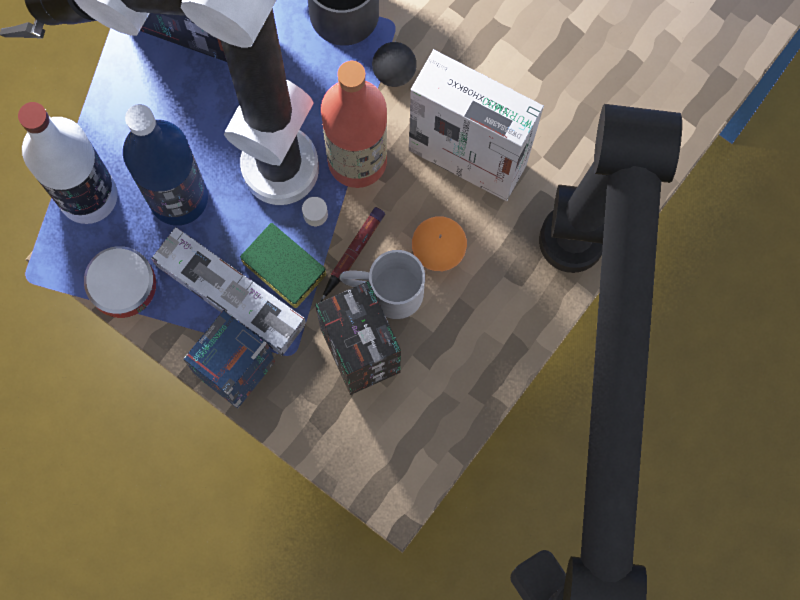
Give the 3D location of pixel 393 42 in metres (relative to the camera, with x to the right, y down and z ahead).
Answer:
(-0.008, -0.326, 1.897)

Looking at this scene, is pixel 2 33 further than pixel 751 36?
No

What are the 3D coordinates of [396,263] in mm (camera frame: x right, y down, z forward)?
(-4, -45, 1851)

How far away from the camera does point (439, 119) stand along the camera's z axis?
5.713 feet

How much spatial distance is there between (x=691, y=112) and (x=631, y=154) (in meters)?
0.641

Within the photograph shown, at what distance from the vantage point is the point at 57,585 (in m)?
2.685

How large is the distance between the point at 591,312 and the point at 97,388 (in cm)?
92.6

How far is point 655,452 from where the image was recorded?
2.743 metres

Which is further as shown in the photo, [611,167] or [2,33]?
[2,33]

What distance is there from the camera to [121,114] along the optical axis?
1.921 meters

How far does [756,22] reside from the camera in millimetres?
1954

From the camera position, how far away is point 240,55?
145.5 centimetres

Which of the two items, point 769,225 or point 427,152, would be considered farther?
point 769,225

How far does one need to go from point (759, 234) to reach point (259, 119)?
1460mm

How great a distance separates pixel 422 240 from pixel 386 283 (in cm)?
8.1

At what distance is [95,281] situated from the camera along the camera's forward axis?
183.8 cm

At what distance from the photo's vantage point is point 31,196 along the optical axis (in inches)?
111.83
